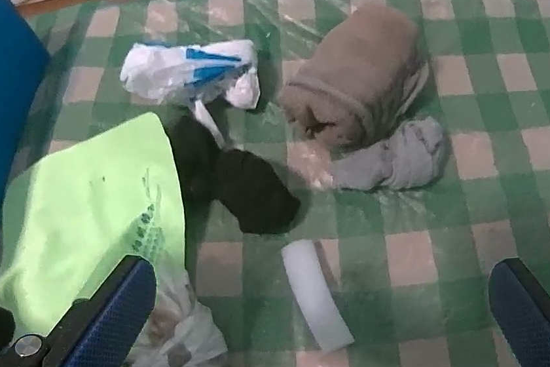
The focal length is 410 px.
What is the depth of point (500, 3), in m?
0.319
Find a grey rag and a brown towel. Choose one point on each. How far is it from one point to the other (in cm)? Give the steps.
Grey rag: pixel (409, 160), depth ≈ 24.5 cm
Brown towel: pixel (351, 95), depth ≈ 23.4 cm
Gap in the image plane ≈ 5.3 cm
Depth gap = 24.5 − 23.4 = 1.1 cm
Straight-line distance = √(gap in the image plane² + depth gap²) = √(5.3² + 1.1²) = 5.4 cm
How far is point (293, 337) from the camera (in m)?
0.220
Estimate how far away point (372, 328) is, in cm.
22.3
